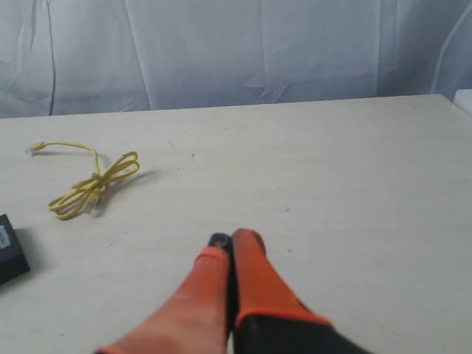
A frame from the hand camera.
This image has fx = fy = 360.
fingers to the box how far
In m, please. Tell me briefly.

Looks like 0.327 m.

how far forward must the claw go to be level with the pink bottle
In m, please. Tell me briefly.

I can't spot any pink bottle.

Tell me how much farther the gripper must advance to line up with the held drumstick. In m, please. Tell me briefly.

I can't tell, because I don't see any held drumstick.

